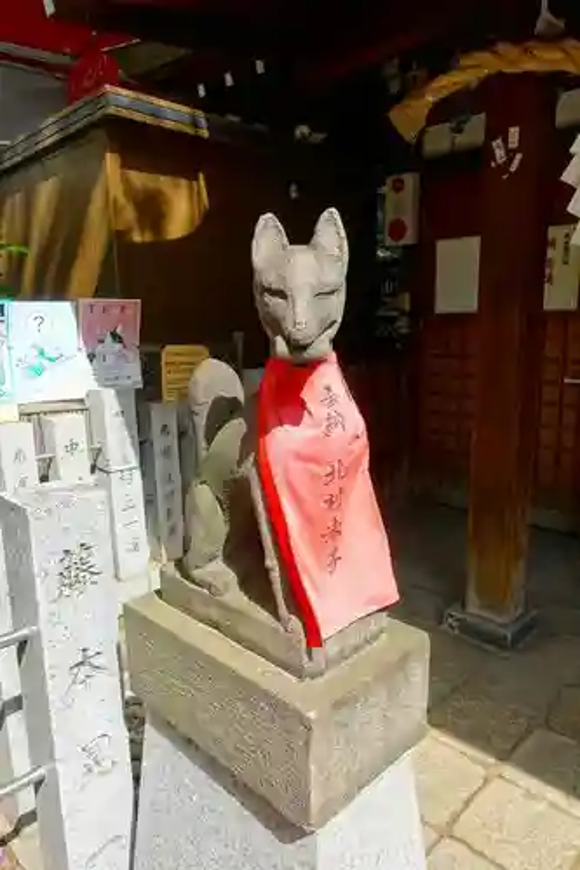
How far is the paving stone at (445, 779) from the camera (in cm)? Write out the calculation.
Edges: (475, 761), (424, 823)
Physical size ≈ 33.8 cm
Size in pixels = √((475 − 424)² + (823 − 761)²) = 80 px
Focal length ≈ 630 px
Distance from the camera = focal length × physical size / size in pixels = 630 × 33.8 / 80 = 266.2 cm
